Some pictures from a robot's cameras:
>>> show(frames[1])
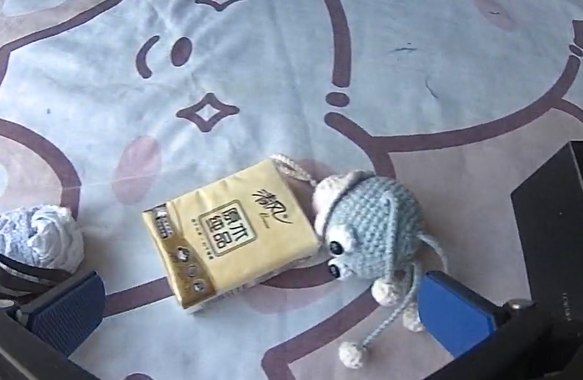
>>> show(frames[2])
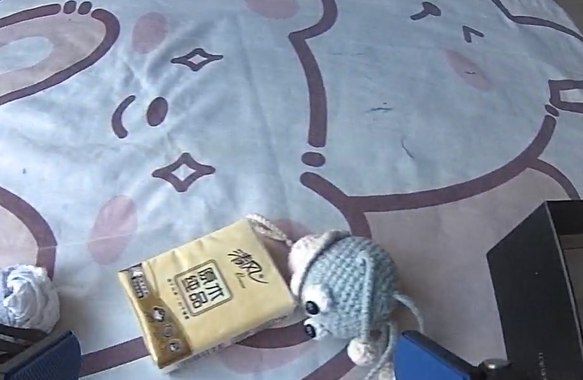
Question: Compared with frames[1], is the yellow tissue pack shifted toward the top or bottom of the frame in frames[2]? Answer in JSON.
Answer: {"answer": "bottom"}

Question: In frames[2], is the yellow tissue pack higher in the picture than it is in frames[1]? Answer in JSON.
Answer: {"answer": "no"}

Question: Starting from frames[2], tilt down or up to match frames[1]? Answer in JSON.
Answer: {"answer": "down"}

